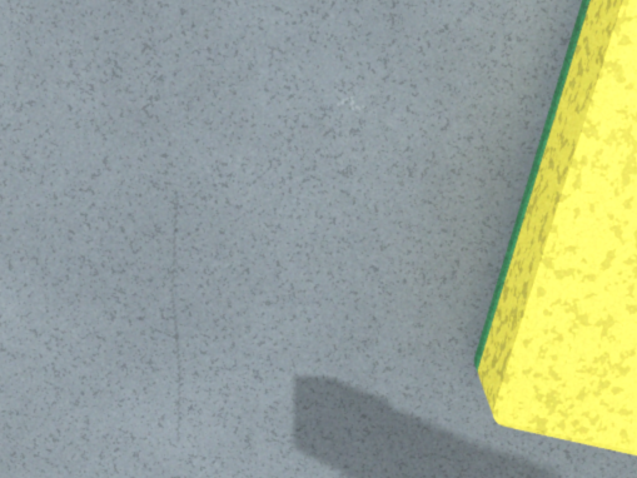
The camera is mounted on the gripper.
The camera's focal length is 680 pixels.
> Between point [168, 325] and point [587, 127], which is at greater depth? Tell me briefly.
Looks like point [168, 325].
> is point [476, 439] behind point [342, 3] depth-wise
yes
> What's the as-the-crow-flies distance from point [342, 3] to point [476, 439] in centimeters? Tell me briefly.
About 12.1 cm apart.
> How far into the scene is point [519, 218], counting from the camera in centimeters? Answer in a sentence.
That's 16.7 cm.
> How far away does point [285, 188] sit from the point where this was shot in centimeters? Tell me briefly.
Close to 17.3 cm.
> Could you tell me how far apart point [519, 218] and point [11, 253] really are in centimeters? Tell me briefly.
13.1 cm or so.
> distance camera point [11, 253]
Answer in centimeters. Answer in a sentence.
It's 18.3 cm away.
